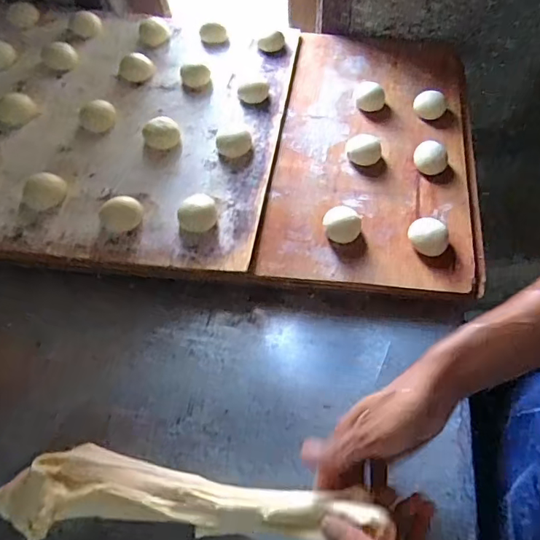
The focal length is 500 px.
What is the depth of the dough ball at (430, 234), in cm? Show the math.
Opposite edges: (407, 237), (449, 237)
Physical span: about 4.7 cm
Span in pixels = 449 - 407 = 42 px
Depth = focal length * physical span / span in pixels = 500 * 4.7 / 42 = 56.0 cm
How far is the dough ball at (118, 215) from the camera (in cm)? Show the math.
Opposite edges: (98, 215), (143, 215)
Physical span: about 4.8 cm
Span in pixels = 143 - 98 = 45 px
Depth = focal length * physical span / span in pixels = 500 * 4.8 / 45 = 53.3 cm
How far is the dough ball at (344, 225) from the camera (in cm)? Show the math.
Opposite edges: (321, 224), (361, 224)
Physical span: about 4.5 cm
Span in pixels = 361 - 321 = 40 px
Depth = focal length * physical span / span in pixels = 500 * 4.5 / 40 = 56.2 cm
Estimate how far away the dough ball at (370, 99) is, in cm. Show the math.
Opposite edges: (353, 96), (385, 96)
Physical span: about 4.5 cm
Span in pixels = 385 - 353 = 32 px
Depth = focal length * physical span / span in pixels = 500 * 4.5 / 32 = 70.3 cm
